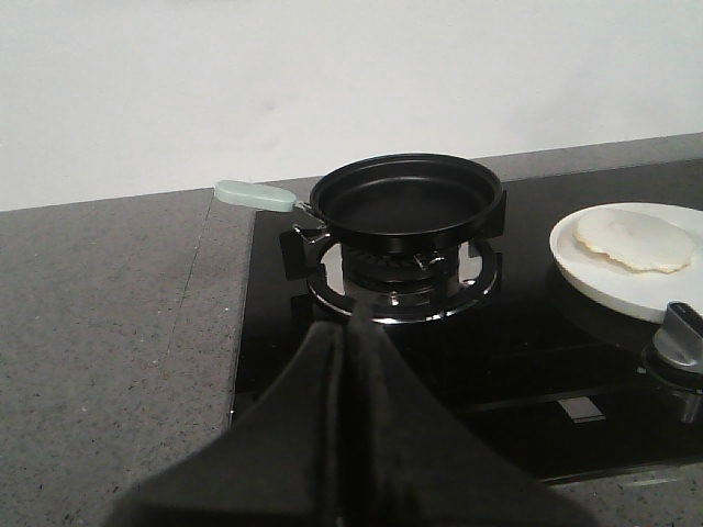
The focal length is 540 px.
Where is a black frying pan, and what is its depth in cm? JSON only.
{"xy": [401, 203], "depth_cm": 51.4}
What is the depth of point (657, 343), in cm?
37.9
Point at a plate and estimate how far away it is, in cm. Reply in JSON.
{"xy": [640, 295], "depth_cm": 44.6}
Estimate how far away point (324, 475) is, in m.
0.068
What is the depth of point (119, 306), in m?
0.504
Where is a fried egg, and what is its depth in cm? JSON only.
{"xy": [638, 240], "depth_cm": 48.9}
